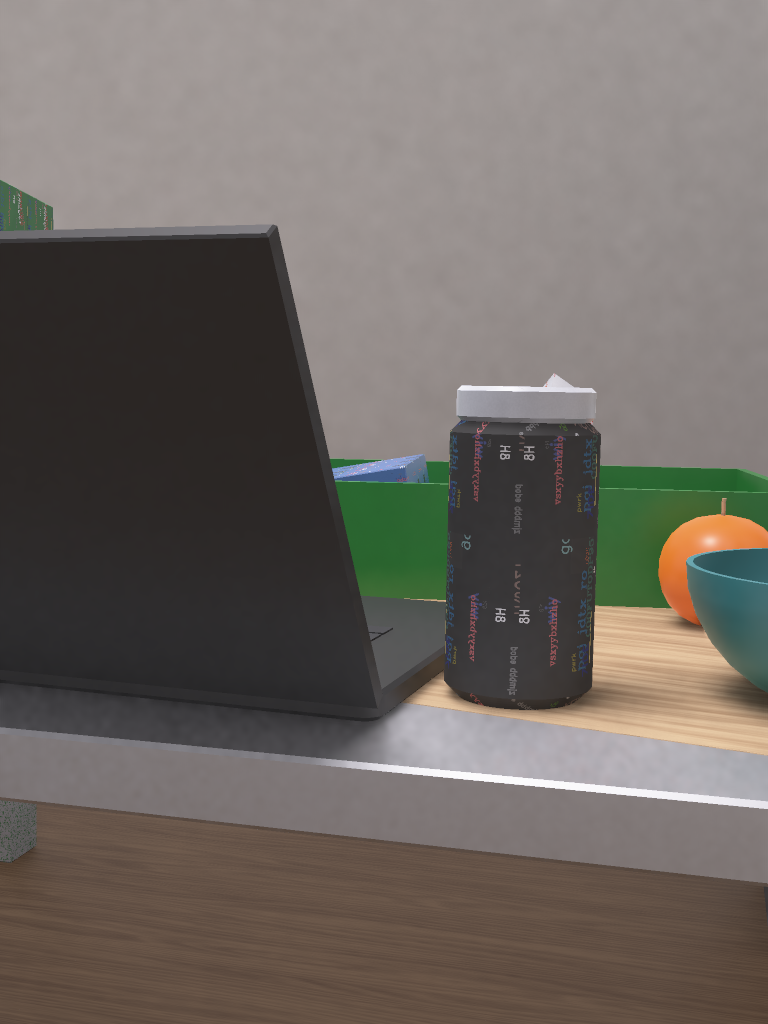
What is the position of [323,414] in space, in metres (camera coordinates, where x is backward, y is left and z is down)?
(-3.768, 0.182, -0.293)

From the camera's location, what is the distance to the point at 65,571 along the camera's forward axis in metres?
0.507

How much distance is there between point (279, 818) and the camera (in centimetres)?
46.5

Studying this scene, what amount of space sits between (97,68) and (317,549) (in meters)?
3.312

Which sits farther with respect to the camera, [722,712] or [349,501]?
[349,501]

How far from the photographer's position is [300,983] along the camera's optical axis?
206.8cm

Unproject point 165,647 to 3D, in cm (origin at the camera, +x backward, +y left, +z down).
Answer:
(-51.9, 9.1, 5.6)

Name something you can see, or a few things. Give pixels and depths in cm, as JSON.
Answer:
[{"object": "laptop", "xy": [180, 485], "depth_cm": 45.8}]

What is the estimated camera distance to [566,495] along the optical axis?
0.523m

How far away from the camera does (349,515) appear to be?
2.664ft

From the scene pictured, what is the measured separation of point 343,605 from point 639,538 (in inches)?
14.39

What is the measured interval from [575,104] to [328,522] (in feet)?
12.462

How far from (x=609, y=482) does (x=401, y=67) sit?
3008 mm

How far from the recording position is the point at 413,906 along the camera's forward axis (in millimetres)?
2385

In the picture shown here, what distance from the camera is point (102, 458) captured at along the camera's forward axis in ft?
1.511

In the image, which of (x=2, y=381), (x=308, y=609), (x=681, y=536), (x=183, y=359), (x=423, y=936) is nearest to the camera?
(x=183, y=359)

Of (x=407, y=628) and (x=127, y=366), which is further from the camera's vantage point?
(x=407, y=628)

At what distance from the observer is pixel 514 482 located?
52.0cm
